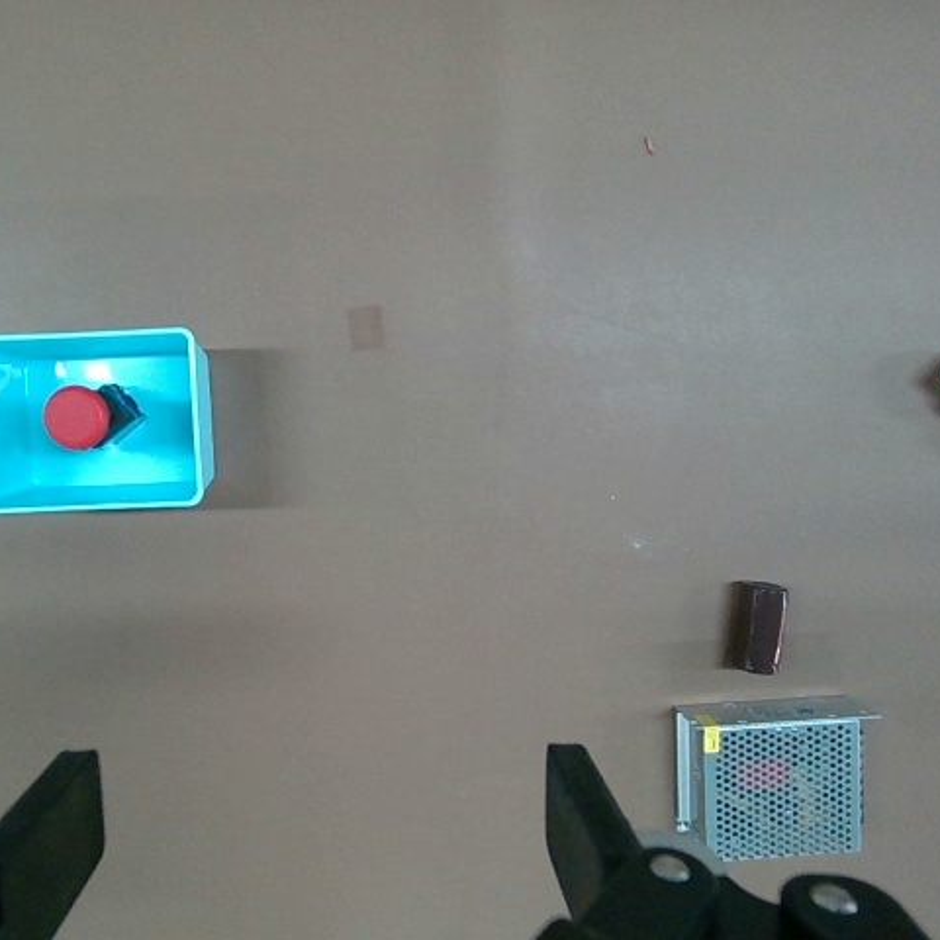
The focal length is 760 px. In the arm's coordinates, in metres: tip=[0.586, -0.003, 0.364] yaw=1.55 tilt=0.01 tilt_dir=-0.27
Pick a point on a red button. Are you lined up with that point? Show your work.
Red button: at (77, 412)
Spot straight below the gripper: (363, 514)
Error right in the picture: about -0.163 m
Error up in the picture: about 0.078 m
Picture right, in the arm's axes = (cos(yaw), sin(yaw)) = (cos(1.55), sin(1.55)) = (0.021, 1.000)
Picture up, in the arm's axes = (-sin(yaw), cos(yaw)) = (-1.000, 0.021)
Move = error right * picture right + error up * picture up = -0.163 * (0.021, 1.000) + 0.078 * (-1.000, 0.021) = (-0.081, -0.161) m
Target = tip + move = (0.586, -0.003) + (-0.081, -0.161) = (0.505, -0.164) m
Length of the move = sqrt((-0.081)^2 + (-0.161)^2) = 0.180 m
Lined up (within 0.02 m)? 0.180 >= 0.02, so no
